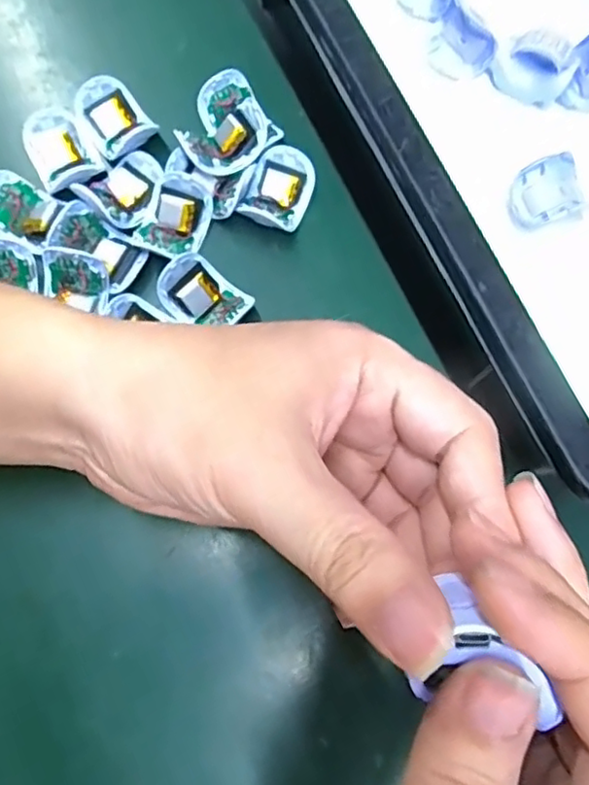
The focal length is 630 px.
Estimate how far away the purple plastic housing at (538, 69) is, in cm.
32.0
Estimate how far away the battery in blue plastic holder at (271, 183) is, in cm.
30.9
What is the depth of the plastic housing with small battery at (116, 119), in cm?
31.4
